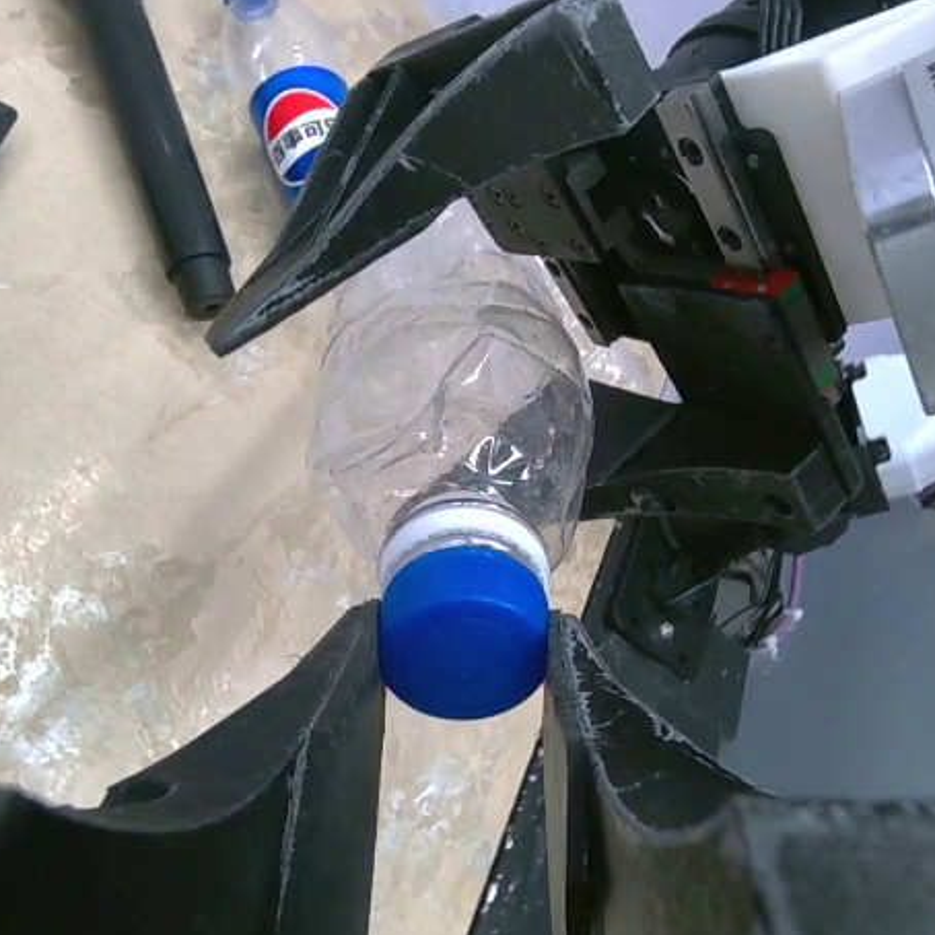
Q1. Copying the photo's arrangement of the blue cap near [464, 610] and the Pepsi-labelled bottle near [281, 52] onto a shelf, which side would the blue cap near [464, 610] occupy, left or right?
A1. Right.

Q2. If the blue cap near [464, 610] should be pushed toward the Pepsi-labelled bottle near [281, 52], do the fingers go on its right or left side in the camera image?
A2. Right.

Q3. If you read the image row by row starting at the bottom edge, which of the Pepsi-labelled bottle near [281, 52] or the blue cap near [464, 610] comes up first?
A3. The blue cap.

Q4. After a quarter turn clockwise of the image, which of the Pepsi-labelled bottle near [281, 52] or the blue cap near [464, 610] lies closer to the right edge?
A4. The Pepsi-labelled bottle.

